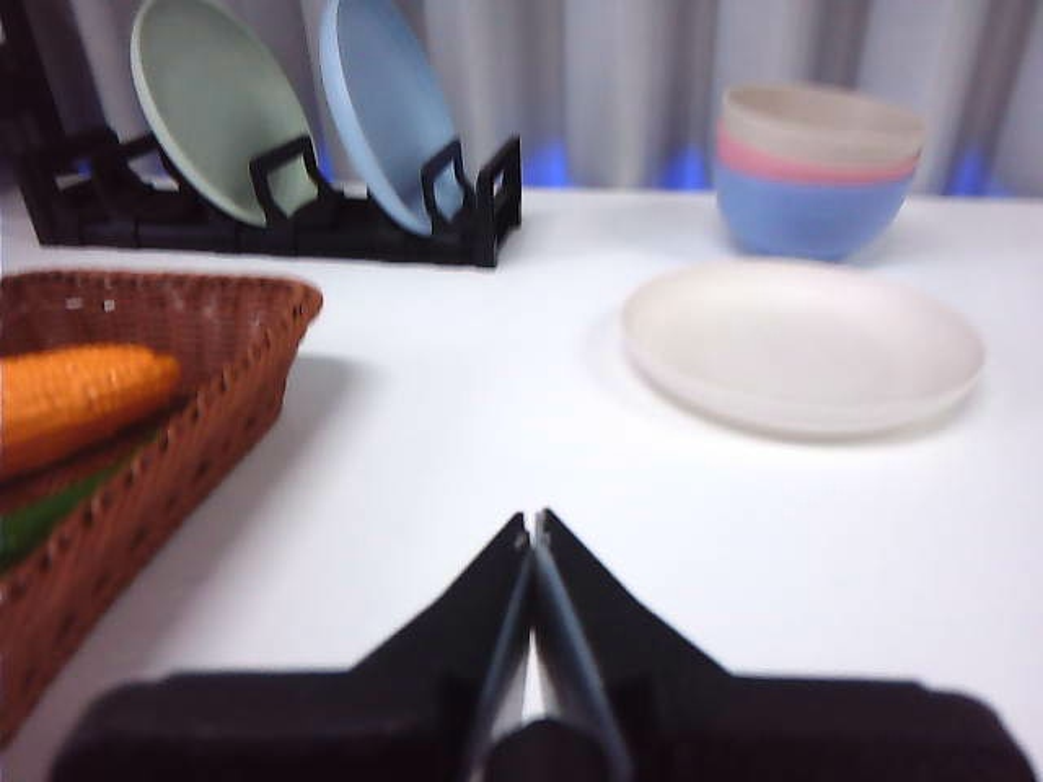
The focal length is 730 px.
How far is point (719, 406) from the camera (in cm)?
37.2
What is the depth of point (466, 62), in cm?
70.4
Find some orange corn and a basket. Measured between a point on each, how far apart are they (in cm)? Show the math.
Orange corn: pixel (70, 398), depth ≈ 32.4 cm
Basket: pixel (233, 329), depth ≈ 40.0 cm
Offset across the image ≈ 5.4 cm
Depth offset = 40.0 − 32.4 = 7.6 cm
Distance = √(offset across the image² + depth offset²) = √(5.4² + 7.6²) = 9.3 cm
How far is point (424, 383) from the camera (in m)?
0.43
